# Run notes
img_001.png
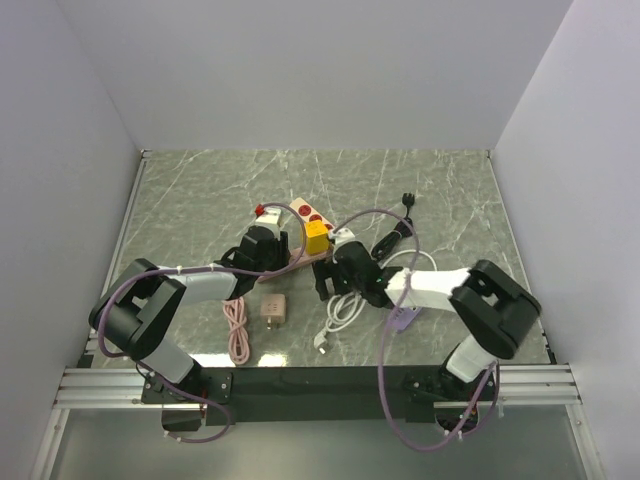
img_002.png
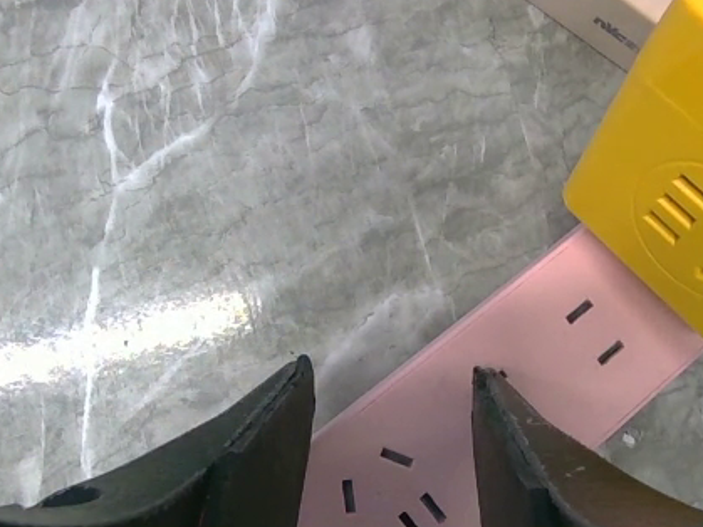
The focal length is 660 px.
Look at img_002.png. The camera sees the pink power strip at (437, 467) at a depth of 14.8 centimetres.
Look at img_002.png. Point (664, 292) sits 12.7 centimetres from the camera.
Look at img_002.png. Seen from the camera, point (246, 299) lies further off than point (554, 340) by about 2.6 centimetres.
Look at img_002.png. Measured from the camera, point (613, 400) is 15.1 centimetres away.
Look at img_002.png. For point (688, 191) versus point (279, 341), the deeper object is point (279, 341).
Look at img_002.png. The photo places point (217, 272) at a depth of 17.8 centimetres.
